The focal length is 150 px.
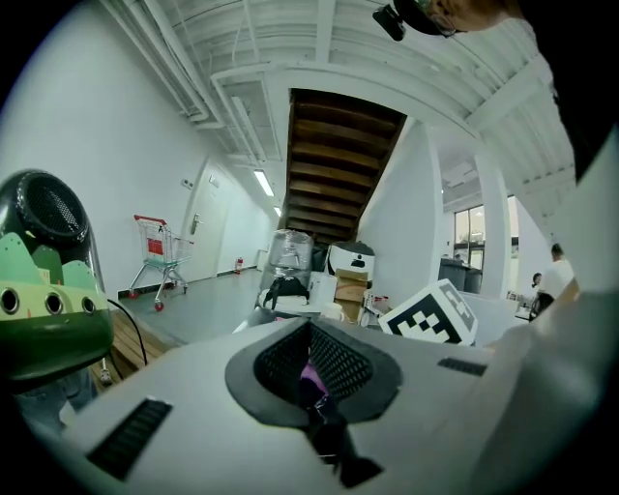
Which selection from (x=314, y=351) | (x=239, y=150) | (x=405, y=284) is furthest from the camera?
(x=239, y=150)

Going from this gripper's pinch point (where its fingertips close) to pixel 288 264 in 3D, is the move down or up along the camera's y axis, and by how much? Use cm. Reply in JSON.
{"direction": "down", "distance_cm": 13.1}

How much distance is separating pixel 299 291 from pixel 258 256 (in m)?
3.26

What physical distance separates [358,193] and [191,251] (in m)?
2.71

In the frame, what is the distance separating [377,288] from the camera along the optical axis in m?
1.61

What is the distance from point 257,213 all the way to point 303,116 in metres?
3.36

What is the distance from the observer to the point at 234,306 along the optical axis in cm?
170.7

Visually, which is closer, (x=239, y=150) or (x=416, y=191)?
(x=416, y=191)

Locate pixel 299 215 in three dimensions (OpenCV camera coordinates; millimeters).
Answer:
(-189, -555, 2443)

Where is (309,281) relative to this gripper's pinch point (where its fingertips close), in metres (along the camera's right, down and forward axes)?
(-0.013, 0.303, 1.376)

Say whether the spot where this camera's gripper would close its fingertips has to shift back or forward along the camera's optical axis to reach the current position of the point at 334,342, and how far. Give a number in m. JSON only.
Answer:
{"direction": "back", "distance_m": 0.036}

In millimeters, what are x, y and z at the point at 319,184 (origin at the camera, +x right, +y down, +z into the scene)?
(134, -924, 2015)

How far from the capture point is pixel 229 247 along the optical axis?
121.72 inches

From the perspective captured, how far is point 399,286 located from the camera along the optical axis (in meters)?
1.22

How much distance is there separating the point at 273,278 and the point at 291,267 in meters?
0.24

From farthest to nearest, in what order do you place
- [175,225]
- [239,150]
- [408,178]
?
1. [239,150]
2. [175,225]
3. [408,178]

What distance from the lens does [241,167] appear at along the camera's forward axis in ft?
9.14

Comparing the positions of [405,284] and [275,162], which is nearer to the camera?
[405,284]

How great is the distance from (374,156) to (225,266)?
3.48m

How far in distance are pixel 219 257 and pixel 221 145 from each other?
2.14 meters

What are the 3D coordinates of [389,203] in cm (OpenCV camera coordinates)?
(98.9, -55.4, 165.9)

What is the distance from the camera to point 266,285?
5.058ft

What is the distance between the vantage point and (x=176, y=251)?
1.58 meters

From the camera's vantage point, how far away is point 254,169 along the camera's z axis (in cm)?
246.9

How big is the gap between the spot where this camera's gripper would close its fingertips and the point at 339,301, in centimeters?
133.9

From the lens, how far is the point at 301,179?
78.88 inches

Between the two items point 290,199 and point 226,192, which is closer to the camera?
point 290,199
